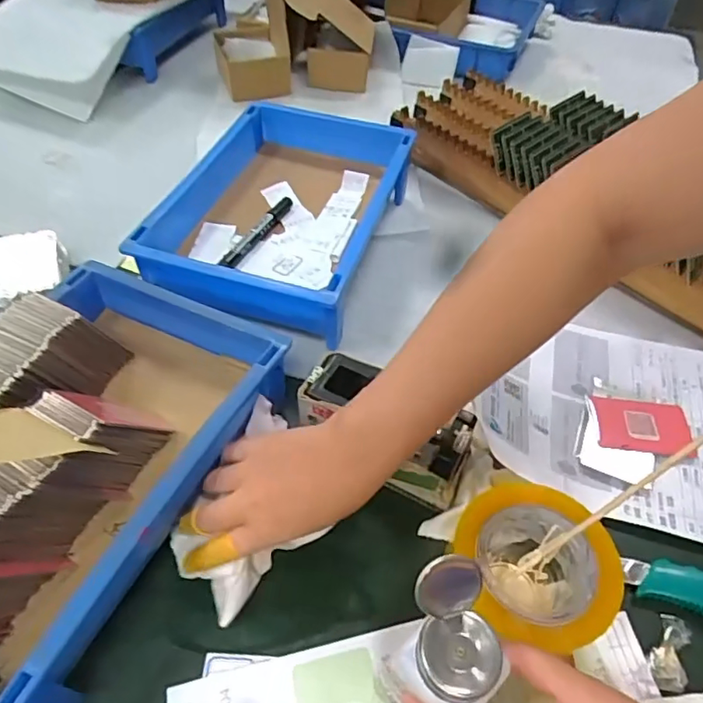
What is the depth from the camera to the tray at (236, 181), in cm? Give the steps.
Opposite edges: (119, 245), (343, 324)
Physical size parallel to the image plane ≈ 26.9 cm
Size in the image = √((343 - 119)² + (324 - 245)²) = 238 px
Focal length ≈ 550 px
Distance from the camera = focal length × physical size / size in the image = 550 × 26.9 / 238 = 62.2 cm
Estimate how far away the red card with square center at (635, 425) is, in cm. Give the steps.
Opposite edges: (597, 421), (691, 434)
Physical size parallel to the image plane ≈ 8.6 cm
Size in the image = √((691 - 597)² + (434 - 421)²) = 95 px
Distance from the camera = focal length × physical size / size in the image = 550 × 8.6 / 95 = 49.8 cm
